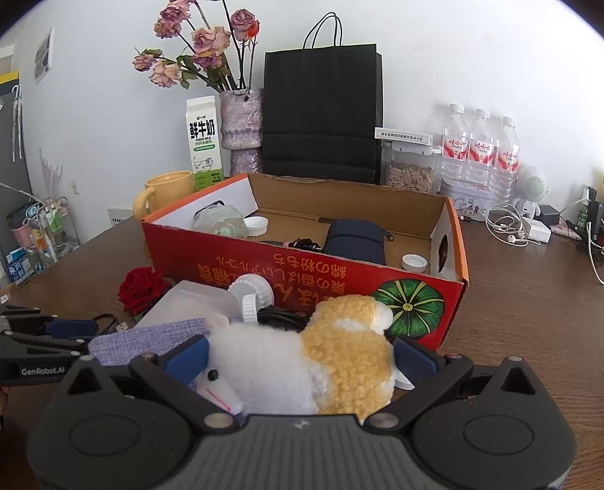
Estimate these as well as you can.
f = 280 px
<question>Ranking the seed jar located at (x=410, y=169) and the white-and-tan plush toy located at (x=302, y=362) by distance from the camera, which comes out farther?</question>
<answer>the seed jar</answer>
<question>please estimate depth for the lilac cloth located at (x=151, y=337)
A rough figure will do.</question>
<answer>6 inches</answer>
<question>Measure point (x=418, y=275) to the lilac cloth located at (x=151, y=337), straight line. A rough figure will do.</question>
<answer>7 inches</answer>
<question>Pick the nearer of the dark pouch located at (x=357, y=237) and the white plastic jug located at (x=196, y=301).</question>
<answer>the white plastic jug</answer>
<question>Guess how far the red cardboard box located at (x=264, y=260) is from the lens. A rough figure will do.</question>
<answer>9 inches</answer>
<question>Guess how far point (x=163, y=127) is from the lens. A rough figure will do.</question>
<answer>31 inches</answer>
